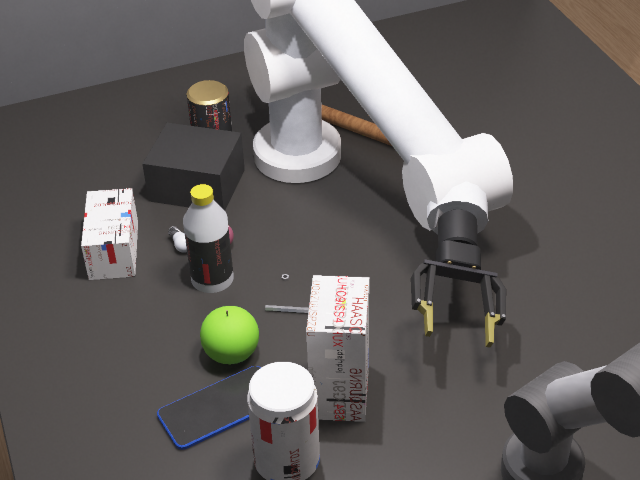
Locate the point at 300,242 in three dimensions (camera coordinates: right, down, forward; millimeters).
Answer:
(-29, 4, 1708)

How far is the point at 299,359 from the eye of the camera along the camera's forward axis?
1533mm

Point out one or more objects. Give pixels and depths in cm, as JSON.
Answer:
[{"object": "jar", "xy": [284, 422], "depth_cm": 129.8}, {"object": "bulb", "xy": [178, 239], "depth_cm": 168.1}]

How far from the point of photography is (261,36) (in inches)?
66.32

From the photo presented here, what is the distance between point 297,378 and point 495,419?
28.9cm

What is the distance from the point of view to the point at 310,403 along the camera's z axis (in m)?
1.310

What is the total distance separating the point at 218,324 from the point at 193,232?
0.146 m

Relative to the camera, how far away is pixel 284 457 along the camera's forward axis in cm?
134.0

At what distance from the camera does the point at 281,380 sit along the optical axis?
132.0 centimetres

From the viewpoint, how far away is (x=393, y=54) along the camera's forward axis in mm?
1589

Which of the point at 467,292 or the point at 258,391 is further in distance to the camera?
the point at 467,292

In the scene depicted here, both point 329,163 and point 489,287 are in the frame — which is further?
point 329,163

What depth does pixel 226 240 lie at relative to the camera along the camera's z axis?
62.55 inches

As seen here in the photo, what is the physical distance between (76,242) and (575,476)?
81.9 cm

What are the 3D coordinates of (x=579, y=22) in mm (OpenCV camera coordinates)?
(851, -713, 3724)

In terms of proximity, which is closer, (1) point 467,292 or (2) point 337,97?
(1) point 467,292

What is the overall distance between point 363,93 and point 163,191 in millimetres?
377

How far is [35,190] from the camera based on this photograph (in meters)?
1.816
